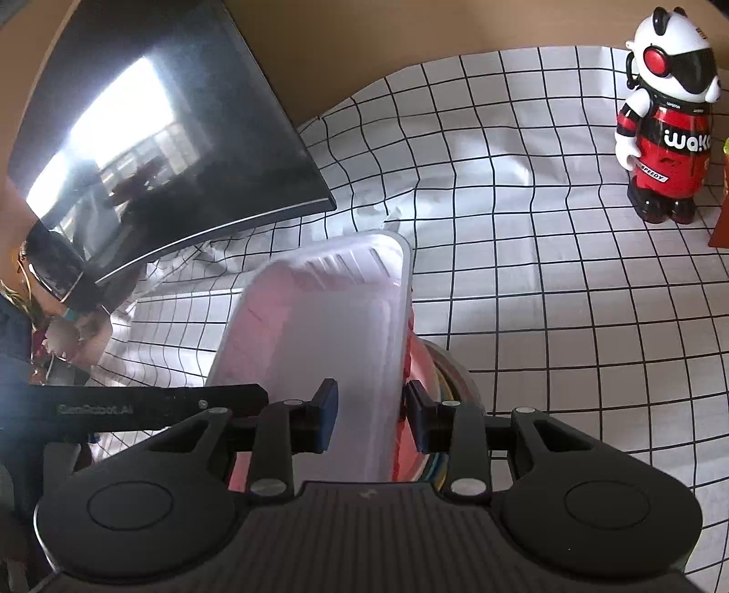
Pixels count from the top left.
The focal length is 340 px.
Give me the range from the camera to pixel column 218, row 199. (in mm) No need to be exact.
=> 392
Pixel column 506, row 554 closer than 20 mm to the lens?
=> no
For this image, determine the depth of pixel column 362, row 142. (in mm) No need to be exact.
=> 390
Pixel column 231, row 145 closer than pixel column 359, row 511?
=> no
